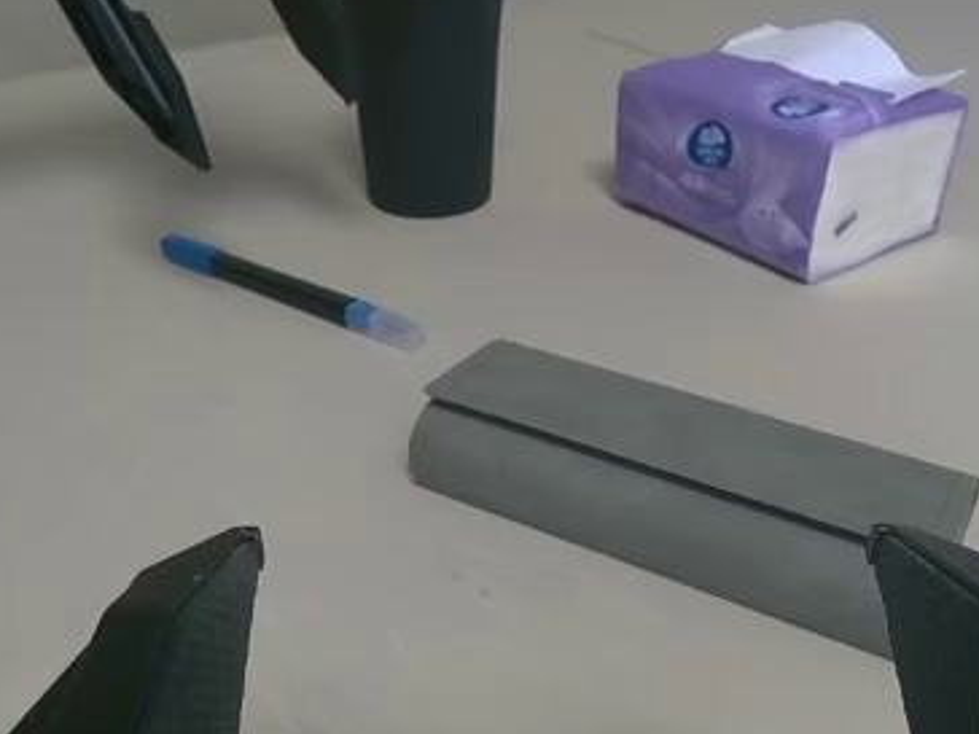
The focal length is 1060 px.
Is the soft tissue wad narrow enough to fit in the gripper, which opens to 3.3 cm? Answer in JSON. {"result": false}
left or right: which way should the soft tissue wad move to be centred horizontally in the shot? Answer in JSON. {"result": "left"}
